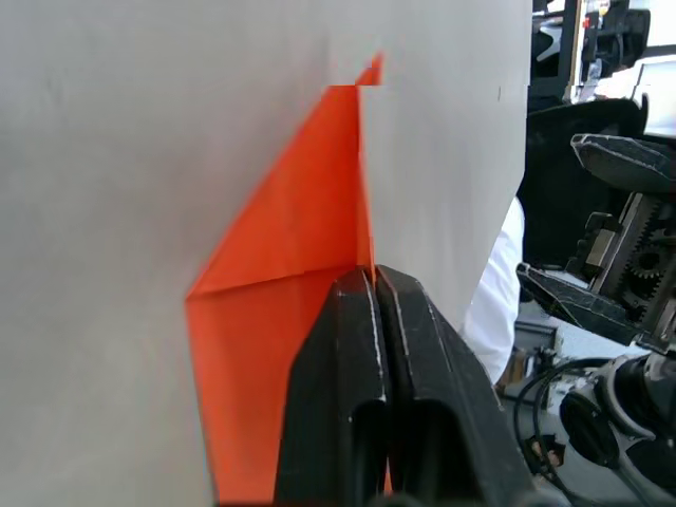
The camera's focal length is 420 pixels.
Relative to the camera, the spot at (203, 245) sits at a depth of 10.8 cm.
The distance from the camera to the spot at (48, 90) is 7.9 cm.
The spot at (573, 394) lies at roughly 35.6 cm from the camera.
Looking through the camera, the spot at (99, 341) is about 9.0 cm away.
Relative to the camera, the spot at (213, 351) sits at a depth of 10.8 cm.
The distance between the lens and the spot at (212, 429) is 11.5 cm.
In this image, the depth of the spot at (183, 207) is roughly 10.4 cm.
